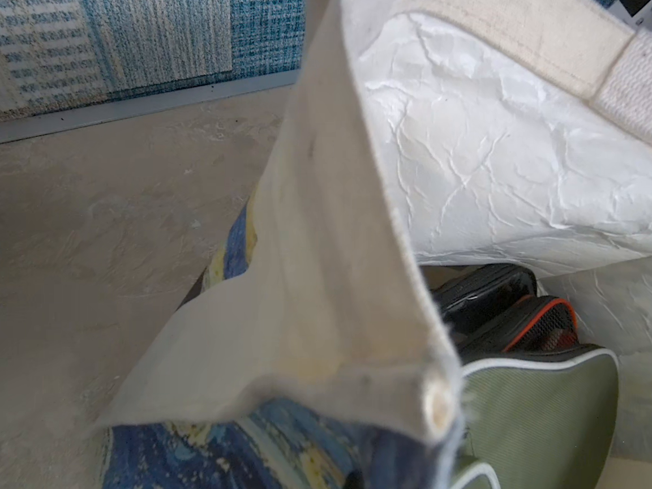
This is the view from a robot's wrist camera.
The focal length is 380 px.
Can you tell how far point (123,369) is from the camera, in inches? 11.4 in.
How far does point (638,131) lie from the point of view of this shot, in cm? 14.1 cm.
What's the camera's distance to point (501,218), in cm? 18.7 cm.
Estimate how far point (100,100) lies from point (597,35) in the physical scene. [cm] 43.2 cm.
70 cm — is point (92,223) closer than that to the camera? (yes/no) Yes.
